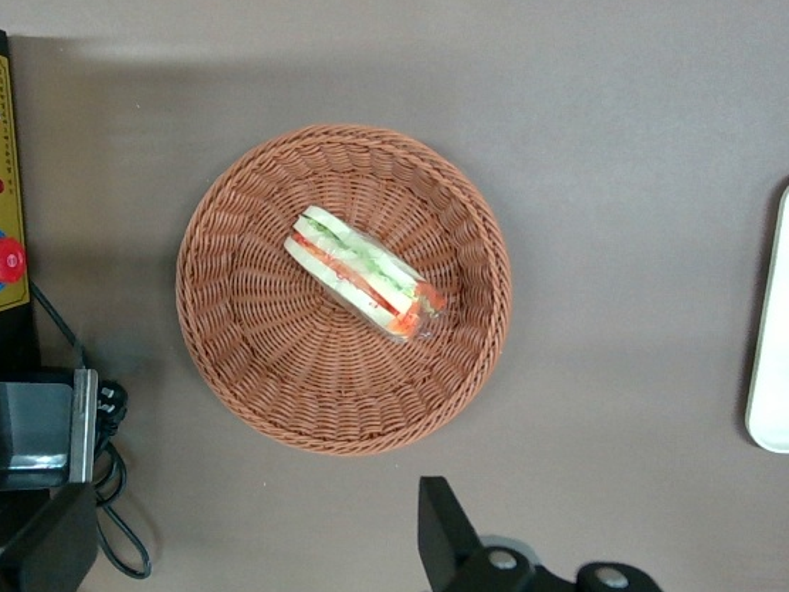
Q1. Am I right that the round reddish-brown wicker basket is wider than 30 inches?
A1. No.

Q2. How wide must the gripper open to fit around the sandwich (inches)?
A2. 2.0 inches.

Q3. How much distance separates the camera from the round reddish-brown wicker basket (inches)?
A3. 21.3 inches.

